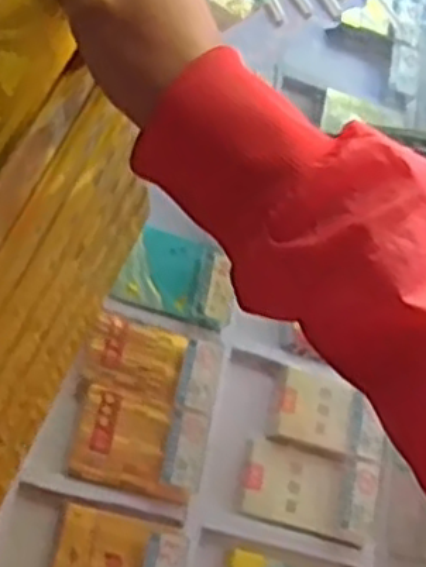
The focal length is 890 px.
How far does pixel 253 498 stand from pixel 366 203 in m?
0.440

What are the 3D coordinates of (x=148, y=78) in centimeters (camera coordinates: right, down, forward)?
(-2.4, -7.6, 32.5)

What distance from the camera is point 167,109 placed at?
323 millimetres

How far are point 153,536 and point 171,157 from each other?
0.397 meters

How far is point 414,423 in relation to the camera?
33.1cm

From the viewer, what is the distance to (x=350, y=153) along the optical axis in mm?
314

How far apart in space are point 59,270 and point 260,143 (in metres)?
0.172

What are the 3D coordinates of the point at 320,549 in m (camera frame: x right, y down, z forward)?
(0.080, 0.197, 0.716)

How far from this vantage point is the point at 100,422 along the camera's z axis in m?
0.679

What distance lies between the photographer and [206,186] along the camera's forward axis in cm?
33.0

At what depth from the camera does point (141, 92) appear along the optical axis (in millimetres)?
329

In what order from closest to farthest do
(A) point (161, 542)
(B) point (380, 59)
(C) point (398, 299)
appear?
(C) point (398, 299) < (A) point (161, 542) < (B) point (380, 59)

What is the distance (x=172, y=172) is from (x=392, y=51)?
1.854 feet

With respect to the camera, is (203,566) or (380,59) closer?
(203,566)

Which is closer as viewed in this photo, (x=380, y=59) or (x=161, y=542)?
(x=161, y=542)

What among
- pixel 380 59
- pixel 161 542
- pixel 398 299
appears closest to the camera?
pixel 398 299

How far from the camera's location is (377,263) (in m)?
0.303

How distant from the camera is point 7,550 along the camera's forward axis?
0.638 m

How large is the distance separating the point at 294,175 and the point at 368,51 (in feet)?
1.873

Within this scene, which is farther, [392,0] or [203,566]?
[392,0]

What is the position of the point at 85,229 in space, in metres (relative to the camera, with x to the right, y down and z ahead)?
(-0.067, -0.029, 0.467)

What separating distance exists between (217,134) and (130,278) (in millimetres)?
394

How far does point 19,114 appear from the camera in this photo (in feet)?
1.104
